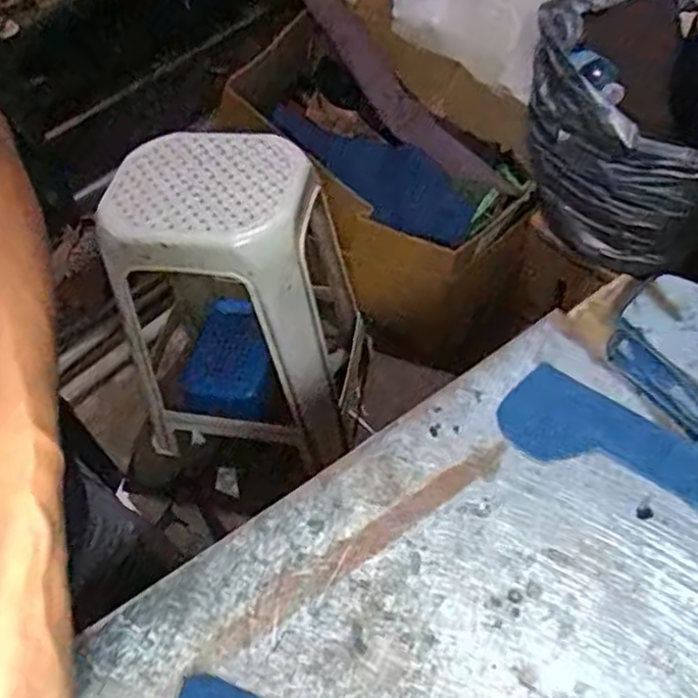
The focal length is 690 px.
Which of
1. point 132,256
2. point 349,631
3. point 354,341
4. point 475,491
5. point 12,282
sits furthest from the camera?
point 354,341

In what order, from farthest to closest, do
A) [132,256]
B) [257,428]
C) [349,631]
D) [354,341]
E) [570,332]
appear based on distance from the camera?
[354,341] > [257,428] > [132,256] > [570,332] > [349,631]

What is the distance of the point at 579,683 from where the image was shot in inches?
15.29

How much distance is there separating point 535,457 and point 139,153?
902mm

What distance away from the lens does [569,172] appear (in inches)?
51.33

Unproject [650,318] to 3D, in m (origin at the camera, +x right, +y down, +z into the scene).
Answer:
(0.198, -0.020, 0.478)

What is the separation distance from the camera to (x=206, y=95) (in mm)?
1635

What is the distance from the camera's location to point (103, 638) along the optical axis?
39.3 centimetres

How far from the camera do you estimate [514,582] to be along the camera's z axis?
41.6 cm

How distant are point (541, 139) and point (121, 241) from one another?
2.594 ft

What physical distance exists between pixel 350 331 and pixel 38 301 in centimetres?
112.1

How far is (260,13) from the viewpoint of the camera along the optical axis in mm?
1602

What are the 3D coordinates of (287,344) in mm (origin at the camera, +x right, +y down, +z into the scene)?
(-103, -8, 1134)

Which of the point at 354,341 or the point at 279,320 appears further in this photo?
the point at 354,341

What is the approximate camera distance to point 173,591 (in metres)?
0.409

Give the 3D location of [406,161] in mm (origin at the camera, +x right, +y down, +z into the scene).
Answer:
(133, -441, 1637)

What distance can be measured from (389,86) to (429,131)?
0.470 ft

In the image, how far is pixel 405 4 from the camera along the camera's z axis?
5.098 ft

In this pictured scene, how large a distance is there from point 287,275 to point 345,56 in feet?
2.645

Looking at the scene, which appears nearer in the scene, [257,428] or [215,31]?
[257,428]

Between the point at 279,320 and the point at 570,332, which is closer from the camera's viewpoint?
the point at 570,332

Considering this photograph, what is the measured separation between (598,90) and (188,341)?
0.941 meters

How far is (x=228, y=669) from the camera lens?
0.388m
